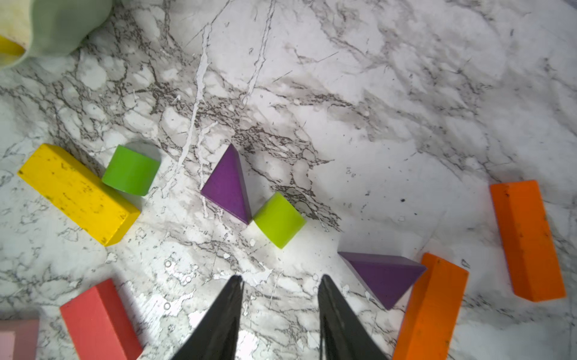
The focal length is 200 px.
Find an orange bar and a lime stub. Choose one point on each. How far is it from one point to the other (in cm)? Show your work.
Orange bar: pixel (431, 308), depth: about 15.6 cm
Lime stub: pixel (279, 219), depth: about 15.7 cm
Offset across the image: about 13.4 cm
Depth offset = 15.7 - 15.6 = 0.1 cm
Straight-line distance = sqrt(offset across the image^2 + depth offset^2) = sqrt(13.4^2 + 0.1^2) = 13.4 cm
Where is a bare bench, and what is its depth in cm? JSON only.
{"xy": [390, 109], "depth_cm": 18.9}
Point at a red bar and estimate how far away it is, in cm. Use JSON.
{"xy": [100, 320], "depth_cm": 14.6}
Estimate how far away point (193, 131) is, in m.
0.18
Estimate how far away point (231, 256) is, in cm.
16.8
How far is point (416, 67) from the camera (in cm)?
19.6
